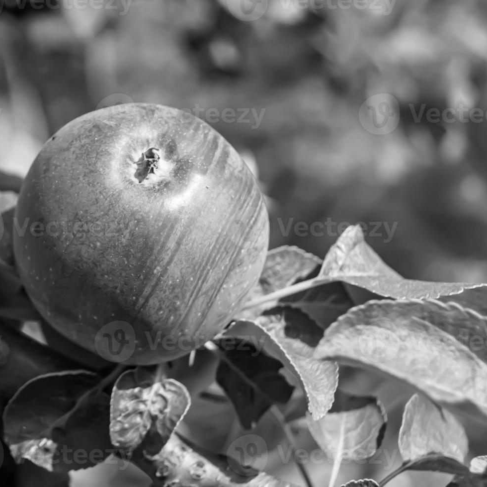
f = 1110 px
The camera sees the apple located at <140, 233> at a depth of 301 millimetres.
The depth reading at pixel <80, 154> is 310 millimetres.
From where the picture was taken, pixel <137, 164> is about 307 millimetres away.
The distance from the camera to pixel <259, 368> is 345 millimetres.
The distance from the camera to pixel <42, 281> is 314 millimetres.
